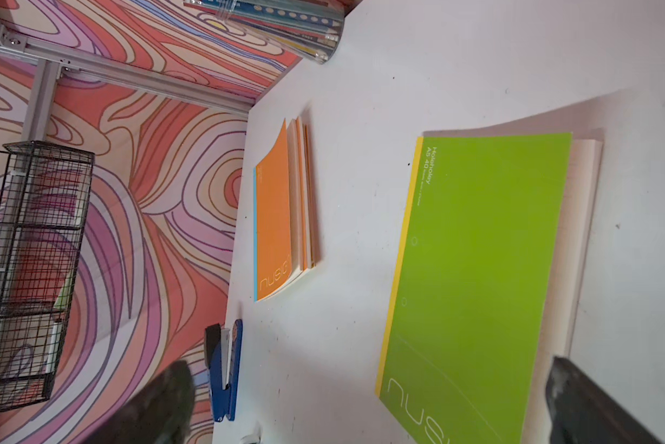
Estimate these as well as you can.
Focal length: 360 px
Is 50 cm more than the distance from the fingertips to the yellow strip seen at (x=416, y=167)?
yes
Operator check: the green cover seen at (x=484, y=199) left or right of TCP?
right
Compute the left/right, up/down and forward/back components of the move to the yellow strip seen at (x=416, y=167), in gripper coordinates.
3.4 cm to the right, 5.1 cm down, 22.7 cm forward
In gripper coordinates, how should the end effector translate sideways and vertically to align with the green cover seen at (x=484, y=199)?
7.5 cm to the right, 4.0 cm down
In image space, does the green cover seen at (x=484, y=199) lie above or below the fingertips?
above
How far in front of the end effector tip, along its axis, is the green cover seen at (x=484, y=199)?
15.7 cm
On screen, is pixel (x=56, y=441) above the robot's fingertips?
no
